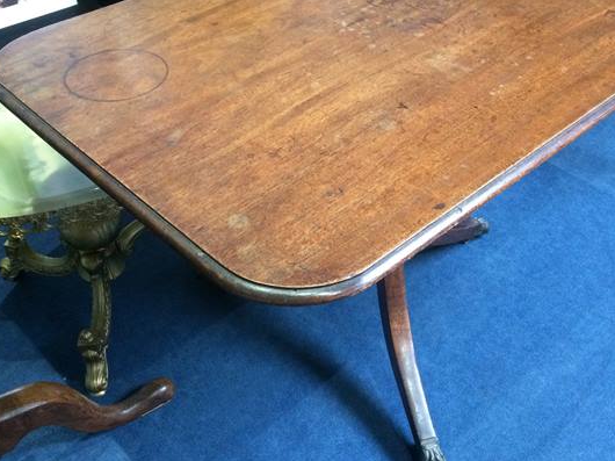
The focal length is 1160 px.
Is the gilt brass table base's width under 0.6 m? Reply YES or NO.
YES
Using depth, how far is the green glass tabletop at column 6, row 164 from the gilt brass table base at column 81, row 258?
Best guess: 0.25 m.
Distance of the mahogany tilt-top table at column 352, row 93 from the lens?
The mahogany tilt-top table at column 352, row 93 sits about 2.00 m away.
